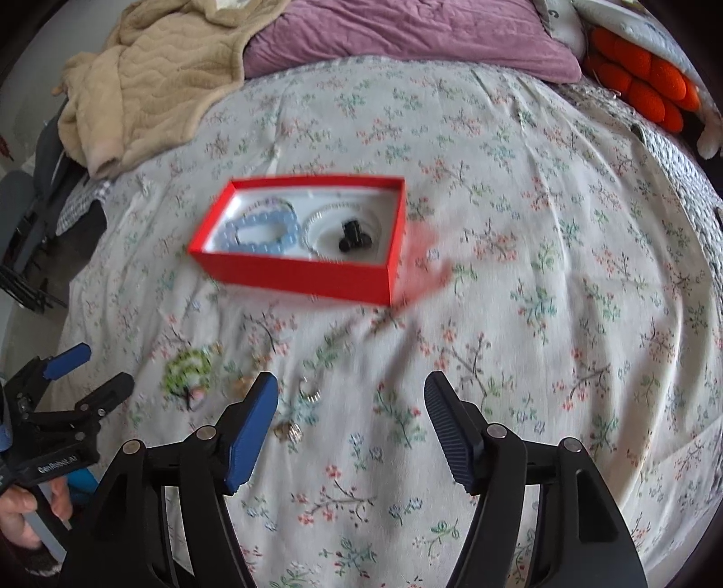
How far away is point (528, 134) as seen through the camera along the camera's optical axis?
0.885ft

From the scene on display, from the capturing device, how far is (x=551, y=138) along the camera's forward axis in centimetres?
26.1

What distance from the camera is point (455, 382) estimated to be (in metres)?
0.188

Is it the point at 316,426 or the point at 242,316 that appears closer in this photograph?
the point at 316,426

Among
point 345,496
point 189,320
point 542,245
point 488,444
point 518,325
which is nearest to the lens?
point 488,444

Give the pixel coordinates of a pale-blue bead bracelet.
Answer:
[262,229]

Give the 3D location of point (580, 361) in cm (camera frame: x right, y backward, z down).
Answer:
(18.7, -17.0, 4.6)

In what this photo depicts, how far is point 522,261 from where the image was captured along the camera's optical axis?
0.216 meters

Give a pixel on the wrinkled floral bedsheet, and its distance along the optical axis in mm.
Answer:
(542,272), 208 mm

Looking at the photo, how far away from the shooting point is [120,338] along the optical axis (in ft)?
0.847

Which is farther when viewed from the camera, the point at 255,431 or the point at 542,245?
the point at 542,245

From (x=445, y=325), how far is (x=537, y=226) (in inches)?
5.93

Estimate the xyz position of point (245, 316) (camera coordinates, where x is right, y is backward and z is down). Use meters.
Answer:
(-0.099, -0.240, 0.009)

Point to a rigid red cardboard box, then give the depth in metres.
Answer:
(298,267), 0.200 metres

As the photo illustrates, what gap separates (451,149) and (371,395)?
0.288 m

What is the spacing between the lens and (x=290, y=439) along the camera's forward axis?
0.629 feet

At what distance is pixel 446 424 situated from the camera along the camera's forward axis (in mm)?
84

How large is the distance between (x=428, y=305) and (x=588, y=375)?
0.504 feet

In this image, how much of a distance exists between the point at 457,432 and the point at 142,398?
0.965 ft

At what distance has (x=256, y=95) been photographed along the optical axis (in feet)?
1.238
